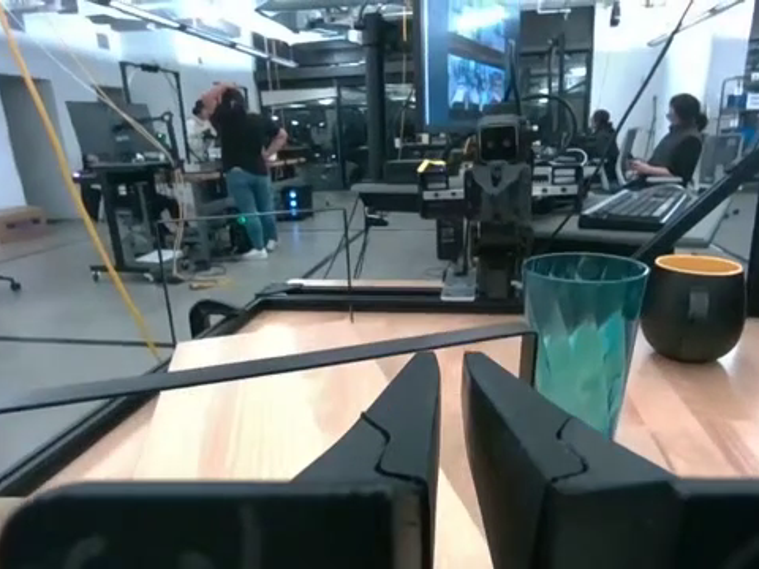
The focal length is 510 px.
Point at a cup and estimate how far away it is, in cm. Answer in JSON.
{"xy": [693, 310], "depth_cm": 53.0}
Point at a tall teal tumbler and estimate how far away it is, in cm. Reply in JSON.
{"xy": [584, 286], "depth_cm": 34.5}
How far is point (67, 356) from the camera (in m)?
2.92
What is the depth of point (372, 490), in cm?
3.5
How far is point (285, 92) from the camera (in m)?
5.21
